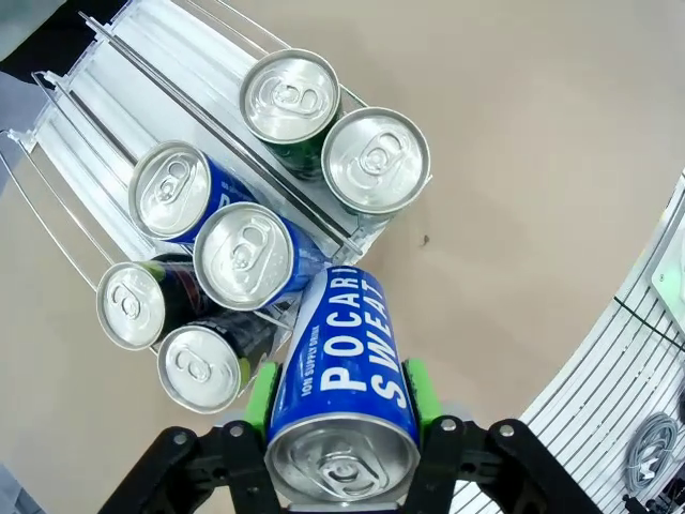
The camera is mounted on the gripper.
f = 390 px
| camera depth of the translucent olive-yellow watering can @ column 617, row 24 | no translucent olive-yellow watering can in this image |
| blue Pocari Sweat can (x, y) | column 346, row 363 |
